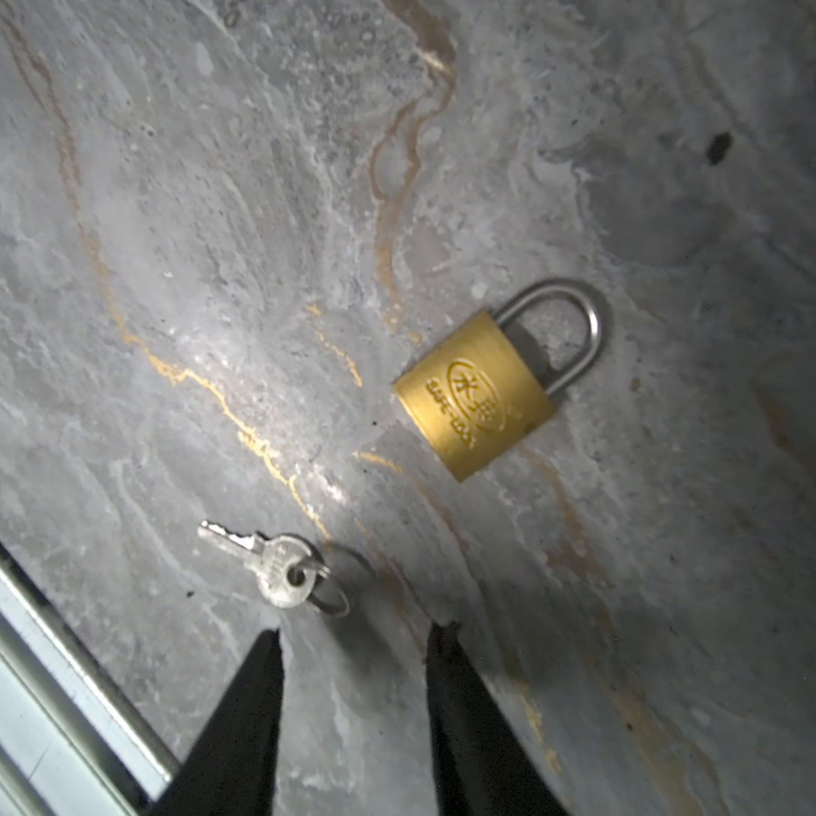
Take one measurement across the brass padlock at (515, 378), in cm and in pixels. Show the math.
Physical size ≈ 2.4 cm
Edge pixels: (471, 318), (546, 419)
Size in pixels = √((546 − 471)² + (419 − 318)²) = 126 px
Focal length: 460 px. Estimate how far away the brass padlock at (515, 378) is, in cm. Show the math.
Distance from the camera = focal length × physical size / size in pixels = 460 × 2.4 / 126 = 8.8 cm
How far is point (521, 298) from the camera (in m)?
0.09
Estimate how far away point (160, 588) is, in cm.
12.3
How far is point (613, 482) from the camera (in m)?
0.10
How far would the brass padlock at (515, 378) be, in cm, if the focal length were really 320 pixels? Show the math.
Distance from the camera = focal length × physical size / size in pixels = 320 × 2.4 / 126 = 6.1 cm
